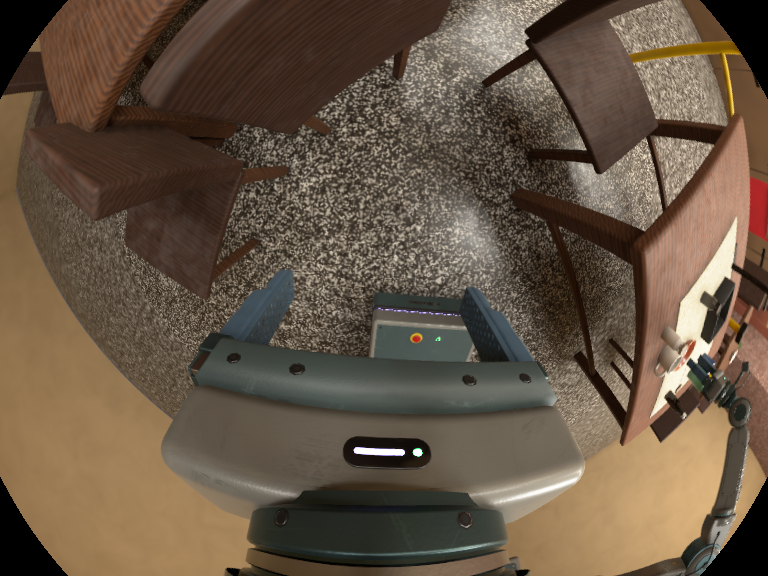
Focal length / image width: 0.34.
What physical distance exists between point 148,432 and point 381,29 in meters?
3.37

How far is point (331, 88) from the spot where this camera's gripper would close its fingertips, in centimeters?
47.3

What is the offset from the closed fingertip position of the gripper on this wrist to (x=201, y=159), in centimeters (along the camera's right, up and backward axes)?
(-36.4, 26.1, -21.8)

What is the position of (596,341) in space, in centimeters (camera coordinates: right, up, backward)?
(154.8, -39.0, -140.2)

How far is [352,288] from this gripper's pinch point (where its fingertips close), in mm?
1032

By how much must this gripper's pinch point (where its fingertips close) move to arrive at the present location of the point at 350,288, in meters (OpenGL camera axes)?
(-0.152, 0.000, -1.022)

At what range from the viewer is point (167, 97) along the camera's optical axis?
0.414ft

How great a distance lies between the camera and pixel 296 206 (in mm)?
1006

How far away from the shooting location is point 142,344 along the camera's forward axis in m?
1.40

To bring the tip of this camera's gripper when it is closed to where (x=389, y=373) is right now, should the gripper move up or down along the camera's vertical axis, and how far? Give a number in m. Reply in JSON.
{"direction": "down", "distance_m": 0.022}

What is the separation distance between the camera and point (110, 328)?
135.0 cm

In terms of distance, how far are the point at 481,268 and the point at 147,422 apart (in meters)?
3.35

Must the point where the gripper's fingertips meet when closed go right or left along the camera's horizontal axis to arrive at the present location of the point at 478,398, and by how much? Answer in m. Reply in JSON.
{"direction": "right", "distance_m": 0.030}

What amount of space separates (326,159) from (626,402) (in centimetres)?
389.5

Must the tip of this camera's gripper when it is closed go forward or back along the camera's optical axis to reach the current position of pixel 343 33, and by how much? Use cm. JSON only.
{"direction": "forward", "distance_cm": 6.4}

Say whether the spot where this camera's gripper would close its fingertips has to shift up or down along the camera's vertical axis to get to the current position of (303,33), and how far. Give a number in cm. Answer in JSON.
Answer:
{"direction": "up", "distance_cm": 29.6}

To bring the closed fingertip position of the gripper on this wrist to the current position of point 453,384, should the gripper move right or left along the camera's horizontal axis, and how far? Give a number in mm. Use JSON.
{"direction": "right", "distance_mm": 23}

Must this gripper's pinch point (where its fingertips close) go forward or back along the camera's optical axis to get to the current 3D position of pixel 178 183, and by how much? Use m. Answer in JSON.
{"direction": "forward", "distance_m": 0.151}

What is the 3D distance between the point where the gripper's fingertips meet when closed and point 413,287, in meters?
1.03

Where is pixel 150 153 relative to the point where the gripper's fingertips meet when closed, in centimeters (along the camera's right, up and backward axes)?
(-41.5, 24.3, -11.6)
